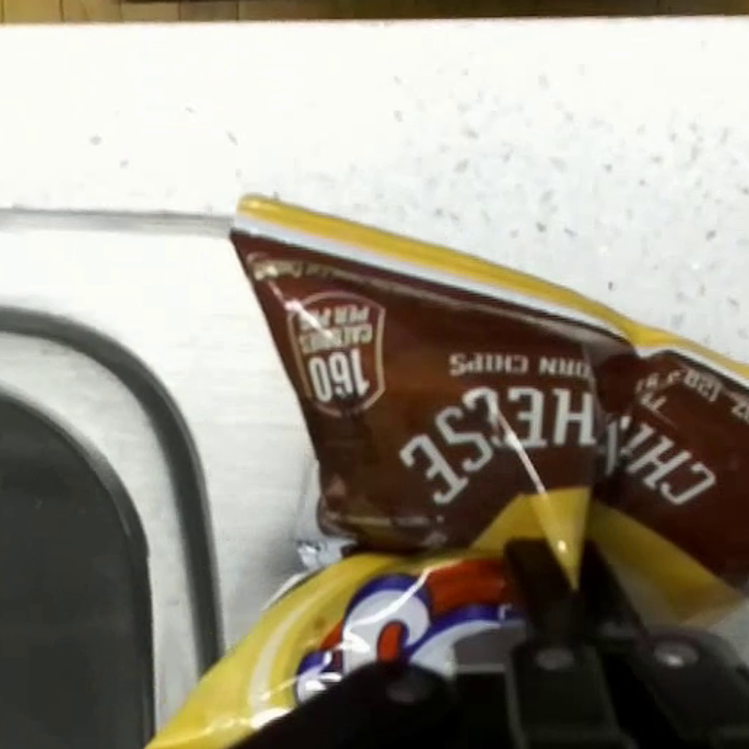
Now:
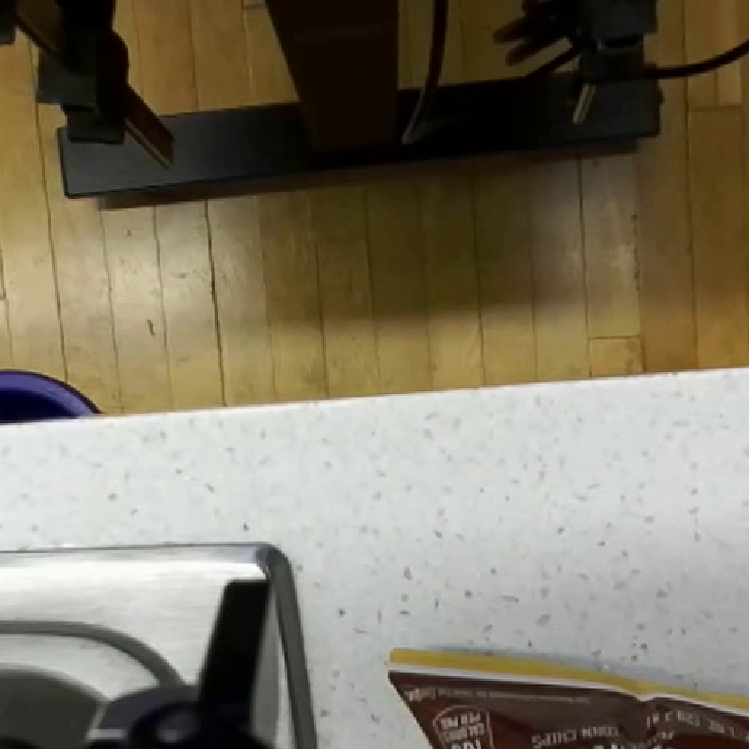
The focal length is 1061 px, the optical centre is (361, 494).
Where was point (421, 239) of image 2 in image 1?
hidden
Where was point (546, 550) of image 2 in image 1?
[687, 261]
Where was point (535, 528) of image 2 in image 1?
[677, 229]
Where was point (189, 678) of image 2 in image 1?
[186, 401]
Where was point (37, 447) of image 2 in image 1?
out of view
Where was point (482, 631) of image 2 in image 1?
hidden
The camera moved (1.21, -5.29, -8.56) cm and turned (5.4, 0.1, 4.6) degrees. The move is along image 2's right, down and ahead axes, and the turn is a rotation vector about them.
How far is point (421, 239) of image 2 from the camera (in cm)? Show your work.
Same point in image 1: hidden, so can't triangulate
Depth: about 116.9 cm
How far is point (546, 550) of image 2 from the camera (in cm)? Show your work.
Same point in image 1: (687, 261)
Lens distortion: small
Without the rotation = (687, 261) rotated by (-5.4, -0.1, -4.6) degrees = (664, 339)
Disparity in y = 339 - 550 = -211 px
Pixels from centre = 339 - 494 = -155 px
Depth = (focal length * move down - pixels from centre * move ahead) / disparity = (1061 * (-5.29) - (-155) * (-8.56)) / (-211) = (-5612.69 - 1326.8) / (-211) = -6939.49 / (-211) = 32.9 cm
